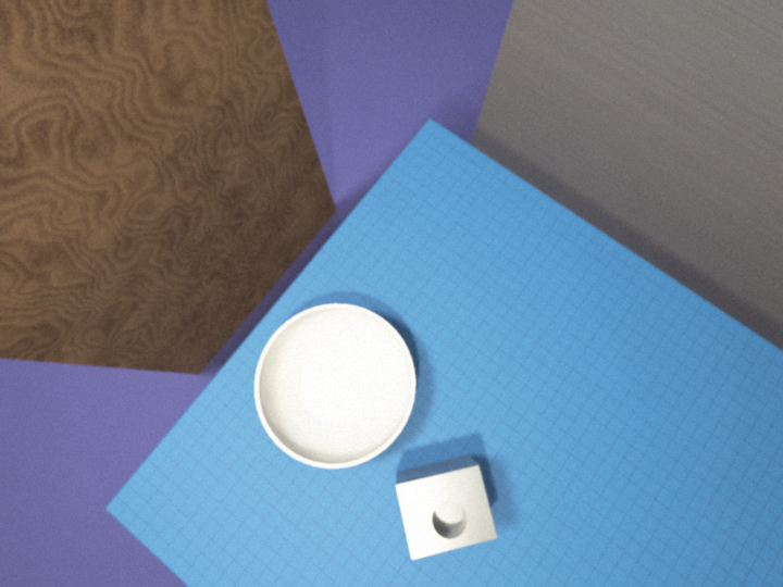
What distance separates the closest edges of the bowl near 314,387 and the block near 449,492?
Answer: 1.1 inches
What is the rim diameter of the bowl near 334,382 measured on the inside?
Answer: 5.6 inches
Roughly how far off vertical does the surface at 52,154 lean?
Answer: 0°
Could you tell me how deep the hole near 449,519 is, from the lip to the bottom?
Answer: 0.9 inches
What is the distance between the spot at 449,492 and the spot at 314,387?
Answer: 6.4 inches
